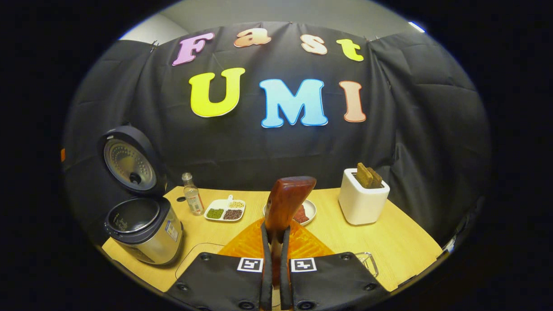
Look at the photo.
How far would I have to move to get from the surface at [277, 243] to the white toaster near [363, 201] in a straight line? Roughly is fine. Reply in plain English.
The estimated distance from the white toaster near [363, 201] to the surface at [277, 243] is 40 centimeters.
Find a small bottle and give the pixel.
[193, 200]
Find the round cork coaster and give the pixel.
I can't find the round cork coaster in this picture.
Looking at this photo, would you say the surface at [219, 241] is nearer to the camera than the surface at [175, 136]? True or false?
True
